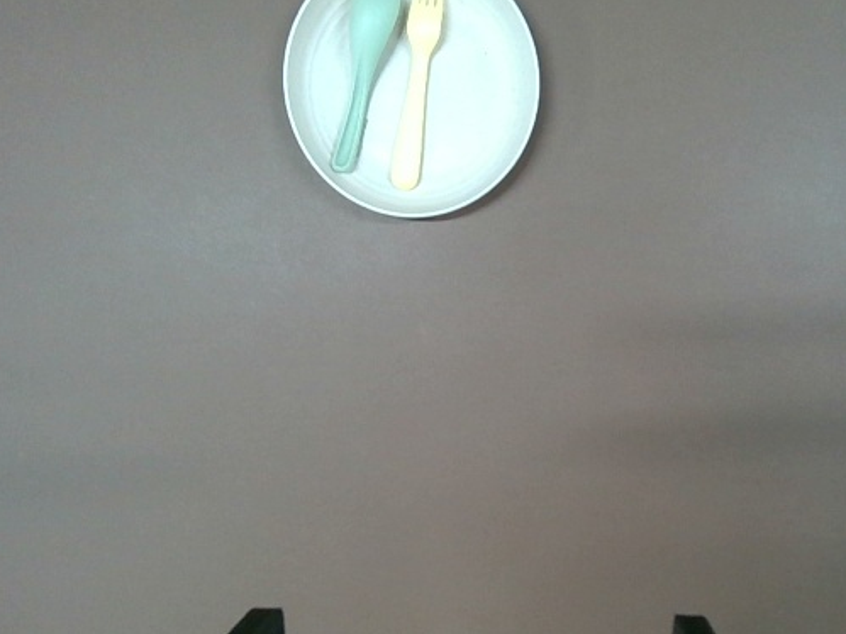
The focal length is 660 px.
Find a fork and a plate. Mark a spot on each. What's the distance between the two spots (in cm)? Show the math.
Fork: pixel (426, 36), depth ≈ 50.9 cm
Plate: pixel (484, 82), depth ≈ 52.4 cm
Gap across the image ≈ 5.2 cm
Depth gap = 52.4 - 50.9 = 1.5 cm
Straight-line distance = √(gap across the image² + depth gap²) = √(5.2² + 1.5²) = 5.4 cm
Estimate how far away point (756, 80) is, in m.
0.53
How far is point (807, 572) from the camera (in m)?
0.61
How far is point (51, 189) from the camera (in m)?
0.54
